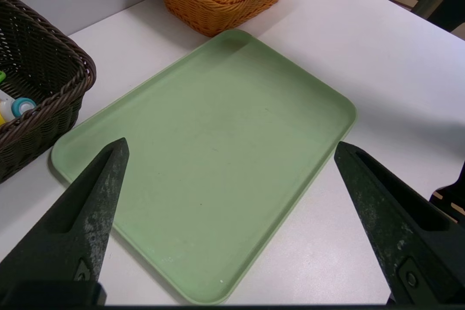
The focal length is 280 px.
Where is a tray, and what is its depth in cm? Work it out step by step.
Pixel: (233, 124)
Edge pixels: (125, 95), (287, 214)
Span in the image = √((287 - 125)² + (214 - 95)²) = 201 px
Physical span ≈ 27.2 cm
Depth = focal length × physical span / span in the image = 280 × 27.2 / 201 = 37.9 cm
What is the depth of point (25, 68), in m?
0.365
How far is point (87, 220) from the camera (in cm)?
7.9
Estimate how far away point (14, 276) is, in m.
0.062
